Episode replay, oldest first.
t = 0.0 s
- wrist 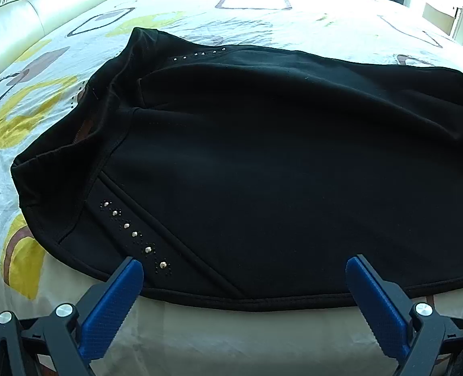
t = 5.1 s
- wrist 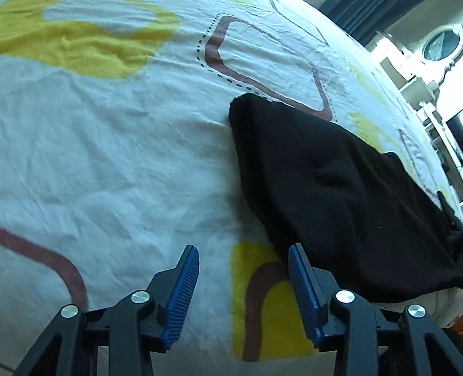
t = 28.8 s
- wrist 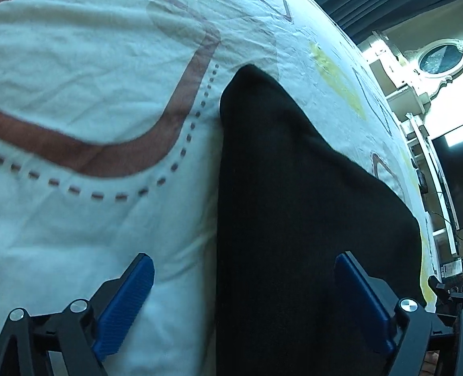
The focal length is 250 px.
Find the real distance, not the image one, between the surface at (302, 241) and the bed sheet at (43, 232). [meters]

0.136 metres

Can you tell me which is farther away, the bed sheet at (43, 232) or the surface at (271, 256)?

the surface at (271, 256)

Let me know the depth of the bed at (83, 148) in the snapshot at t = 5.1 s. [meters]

0.127 metres

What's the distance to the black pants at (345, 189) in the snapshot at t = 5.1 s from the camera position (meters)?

0.193 metres

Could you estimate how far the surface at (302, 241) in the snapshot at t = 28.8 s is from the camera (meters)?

0.140 metres

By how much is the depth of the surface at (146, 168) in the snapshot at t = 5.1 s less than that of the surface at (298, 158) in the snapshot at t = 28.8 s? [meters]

0.023 metres

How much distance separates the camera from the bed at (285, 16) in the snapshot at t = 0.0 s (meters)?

0.491 metres

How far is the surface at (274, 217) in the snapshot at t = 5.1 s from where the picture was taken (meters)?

0.155 metres

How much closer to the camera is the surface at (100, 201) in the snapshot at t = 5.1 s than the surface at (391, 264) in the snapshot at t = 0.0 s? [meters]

0.028 metres

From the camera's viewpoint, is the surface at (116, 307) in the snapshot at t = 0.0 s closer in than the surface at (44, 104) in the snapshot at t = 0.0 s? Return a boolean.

true

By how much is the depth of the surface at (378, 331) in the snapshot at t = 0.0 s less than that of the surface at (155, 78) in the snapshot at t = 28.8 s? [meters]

0.087 metres

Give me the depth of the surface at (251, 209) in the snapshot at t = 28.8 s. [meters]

0.131 metres

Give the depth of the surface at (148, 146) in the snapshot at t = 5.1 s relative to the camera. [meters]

0.154 metres

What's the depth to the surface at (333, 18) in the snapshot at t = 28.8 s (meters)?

2.147 metres

